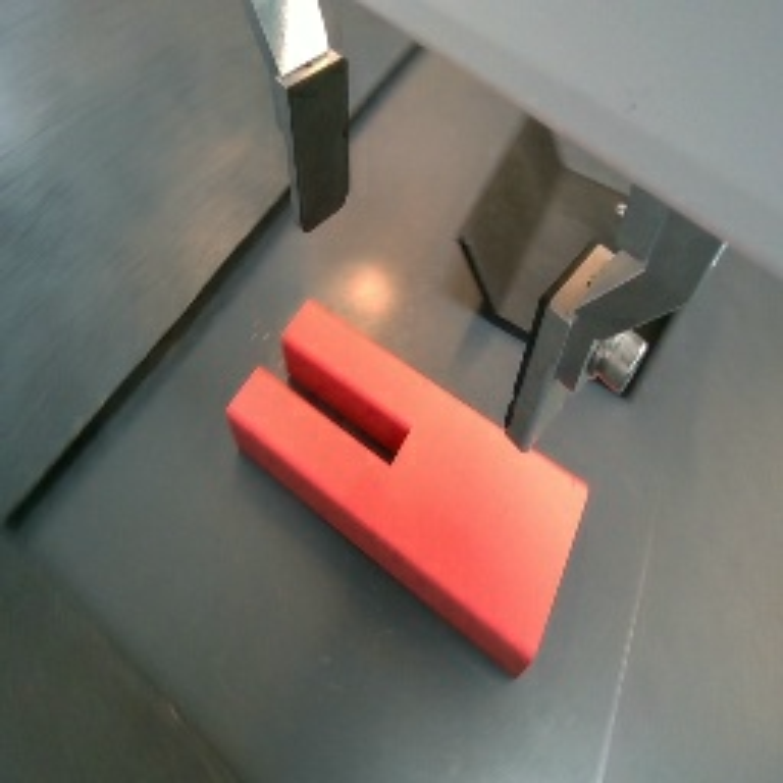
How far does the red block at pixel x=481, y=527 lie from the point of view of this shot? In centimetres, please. ~19.4 cm
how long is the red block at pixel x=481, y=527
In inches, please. ~5.9 in
